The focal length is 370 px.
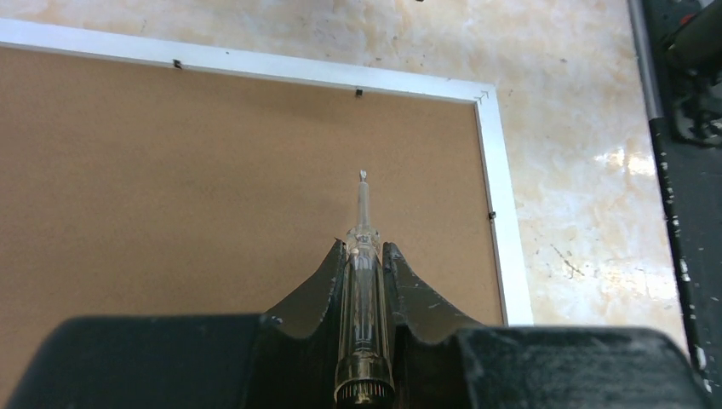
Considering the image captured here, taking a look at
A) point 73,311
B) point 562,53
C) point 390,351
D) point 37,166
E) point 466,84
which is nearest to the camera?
point 390,351

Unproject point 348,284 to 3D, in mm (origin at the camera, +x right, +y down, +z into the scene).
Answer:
(-6, 25, 115)

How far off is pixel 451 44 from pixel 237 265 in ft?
0.841

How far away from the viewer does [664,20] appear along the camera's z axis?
386mm

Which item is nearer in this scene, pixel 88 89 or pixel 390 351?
pixel 390 351

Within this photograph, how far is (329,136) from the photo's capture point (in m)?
0.242

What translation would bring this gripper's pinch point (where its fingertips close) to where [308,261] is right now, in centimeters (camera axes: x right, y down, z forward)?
(-3.4, 1.3, 6.2)

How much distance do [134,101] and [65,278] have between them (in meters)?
0.107

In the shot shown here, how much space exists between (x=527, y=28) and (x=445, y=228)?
241mm

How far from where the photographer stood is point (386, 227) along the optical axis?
22.8cm

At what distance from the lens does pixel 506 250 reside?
23.4 cm

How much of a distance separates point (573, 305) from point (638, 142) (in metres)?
0.175

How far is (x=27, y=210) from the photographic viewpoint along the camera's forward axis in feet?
0.628

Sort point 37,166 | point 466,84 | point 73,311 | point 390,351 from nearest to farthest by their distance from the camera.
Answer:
point 390,351 < point 73,311 < point 37,166 < point 466,84

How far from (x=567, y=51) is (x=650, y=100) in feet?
0.303

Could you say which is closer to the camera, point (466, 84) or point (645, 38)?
point (466, 84)

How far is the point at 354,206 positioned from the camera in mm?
229

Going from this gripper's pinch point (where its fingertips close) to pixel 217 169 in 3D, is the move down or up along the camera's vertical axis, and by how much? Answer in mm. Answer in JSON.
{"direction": "up", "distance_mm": 40}

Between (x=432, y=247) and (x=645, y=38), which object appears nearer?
(x=432, y=247)

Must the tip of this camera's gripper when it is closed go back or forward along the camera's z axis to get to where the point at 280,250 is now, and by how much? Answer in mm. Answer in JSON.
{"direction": "forward", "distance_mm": 61}

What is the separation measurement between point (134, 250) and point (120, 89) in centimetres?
10.2

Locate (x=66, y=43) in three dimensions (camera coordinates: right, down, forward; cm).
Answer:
(-18.4, -9.8, 22.3)

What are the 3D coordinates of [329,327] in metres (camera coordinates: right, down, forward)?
(-0.007, 0.024, 0.072)

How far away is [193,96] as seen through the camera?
0.757 feet

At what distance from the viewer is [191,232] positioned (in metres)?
0.204

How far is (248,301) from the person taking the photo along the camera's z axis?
197 millimetres

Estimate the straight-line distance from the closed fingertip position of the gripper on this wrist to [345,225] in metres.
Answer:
0.076
